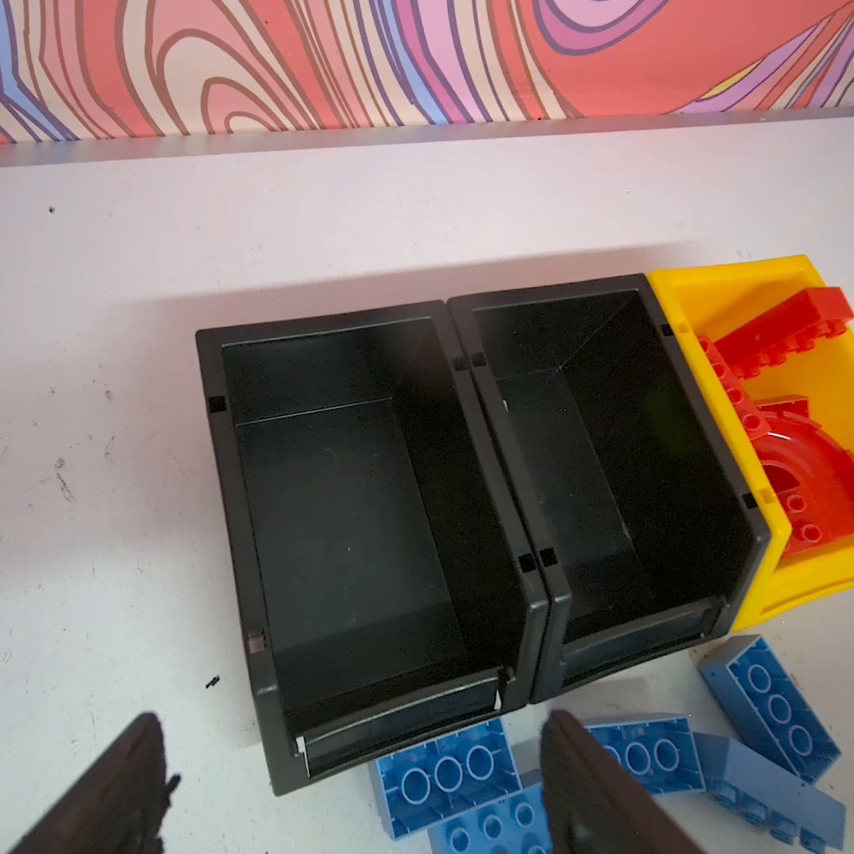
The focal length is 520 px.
left or right of the gripper, the blue brick at (750, 784)? Answer in JSON.
=> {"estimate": "right"}
how far do the fingers have to go forward to get to the blue brick at (750, 784)
Measure in inches. A rough figure will do. Answer in JSON.
=> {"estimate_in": 4}
In the end effector's frame, what displacement reaches the yellow container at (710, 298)? Measure in inches. A rough figure will do. Answer in JSON. Positive means left and down and forward.
=> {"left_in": -9, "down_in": -1, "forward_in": 10}
From the wrist camera, does the black bin at (392, 602) show up left or right of the gripper? Answer in JSON.
=> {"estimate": "right"}
